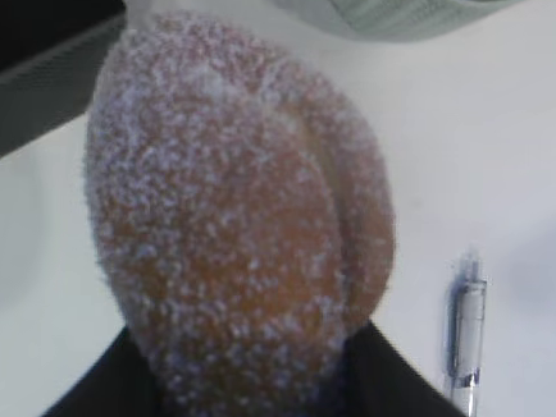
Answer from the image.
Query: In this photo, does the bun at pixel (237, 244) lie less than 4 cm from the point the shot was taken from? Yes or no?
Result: No
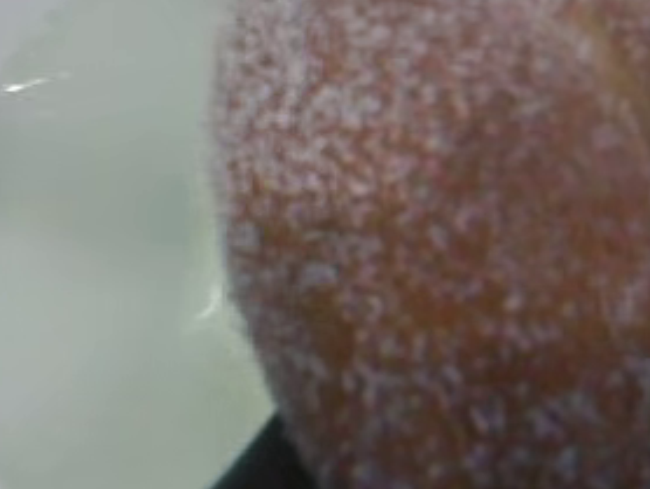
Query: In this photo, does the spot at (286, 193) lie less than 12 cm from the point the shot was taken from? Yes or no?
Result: Yes
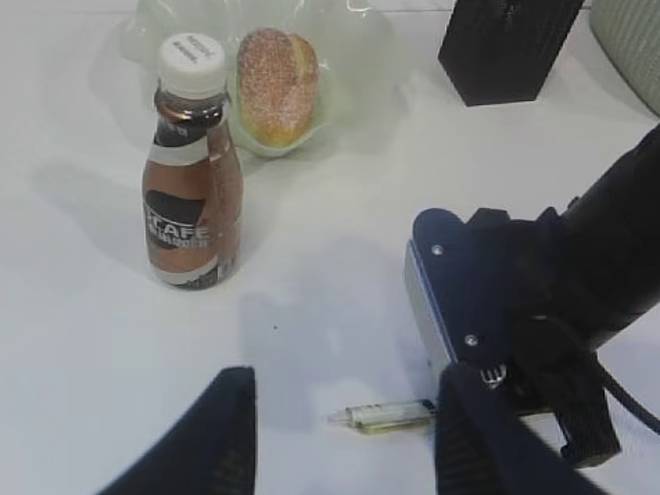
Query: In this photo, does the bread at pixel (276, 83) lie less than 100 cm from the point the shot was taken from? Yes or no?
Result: Yes
